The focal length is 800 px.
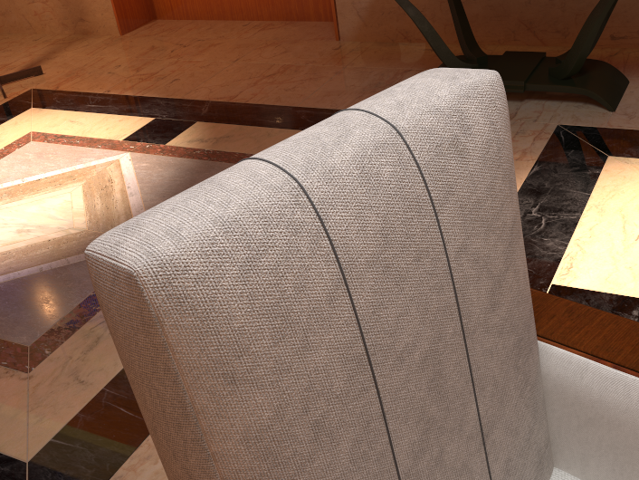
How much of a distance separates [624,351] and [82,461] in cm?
129

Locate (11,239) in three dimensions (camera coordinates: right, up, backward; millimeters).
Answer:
(-1098, 2, -2855)

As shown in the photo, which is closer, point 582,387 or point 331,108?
point 582,387

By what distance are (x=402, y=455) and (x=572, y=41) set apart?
3.24 metres

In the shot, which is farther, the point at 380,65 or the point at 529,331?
the point at 380,65

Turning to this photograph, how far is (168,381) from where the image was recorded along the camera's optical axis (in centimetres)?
74

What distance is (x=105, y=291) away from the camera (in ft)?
2.45

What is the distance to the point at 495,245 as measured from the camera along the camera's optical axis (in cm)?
97

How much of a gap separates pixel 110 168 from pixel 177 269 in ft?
8.79

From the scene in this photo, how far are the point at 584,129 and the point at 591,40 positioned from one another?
33 centimetres

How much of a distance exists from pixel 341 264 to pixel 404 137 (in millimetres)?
167

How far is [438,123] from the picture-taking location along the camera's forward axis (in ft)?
2.96

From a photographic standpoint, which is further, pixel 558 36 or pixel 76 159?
pixel 558 36

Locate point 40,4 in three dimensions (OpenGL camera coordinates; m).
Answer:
(-1.81, 1.53, -5.19)

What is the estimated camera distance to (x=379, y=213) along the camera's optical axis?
84 cm

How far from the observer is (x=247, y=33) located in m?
4.67

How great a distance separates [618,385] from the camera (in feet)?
3.43

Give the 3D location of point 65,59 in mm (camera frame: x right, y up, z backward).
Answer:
(-1496, 1064, -4722)

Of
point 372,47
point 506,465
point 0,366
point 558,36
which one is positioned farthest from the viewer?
point 372,47

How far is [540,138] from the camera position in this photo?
9.73 ft

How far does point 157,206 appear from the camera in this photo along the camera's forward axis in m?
0.79

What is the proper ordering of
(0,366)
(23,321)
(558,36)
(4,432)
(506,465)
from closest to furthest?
(506,465)
(4,432)
(0,366)
(23,321)
(558,36)

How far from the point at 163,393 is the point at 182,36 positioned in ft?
14.2
